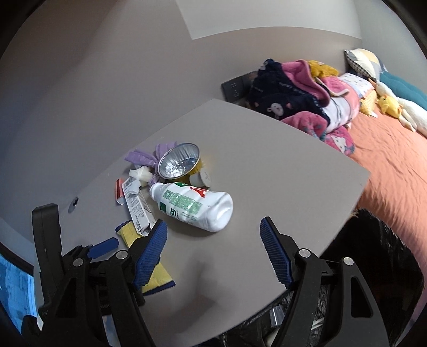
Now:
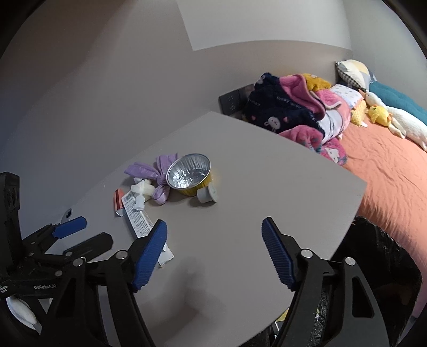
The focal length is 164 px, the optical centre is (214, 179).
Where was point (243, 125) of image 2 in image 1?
[243, 111]
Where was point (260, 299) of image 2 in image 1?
[245, 290]
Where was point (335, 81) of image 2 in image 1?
[345, 70]
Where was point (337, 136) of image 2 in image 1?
[346, 125]
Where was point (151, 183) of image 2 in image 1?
[150, 170]
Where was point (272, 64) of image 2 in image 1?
[276, 51]
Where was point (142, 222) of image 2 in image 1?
[137, 206]
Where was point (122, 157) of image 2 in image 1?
[125, 146]
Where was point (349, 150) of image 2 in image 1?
[357, 140]
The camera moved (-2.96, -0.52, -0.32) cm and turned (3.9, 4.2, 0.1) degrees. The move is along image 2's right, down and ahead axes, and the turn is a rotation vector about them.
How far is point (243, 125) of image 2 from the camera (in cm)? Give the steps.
Same point in image 1: (243, 111)
Lens distortion: too large to triangulate
Depth by eye ≈ 40.6 cm
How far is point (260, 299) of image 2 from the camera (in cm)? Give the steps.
Same point in image 1: (245, 290)
Lens distortion: too large to triangulate
Depth by eye ≈ 14.7 cm
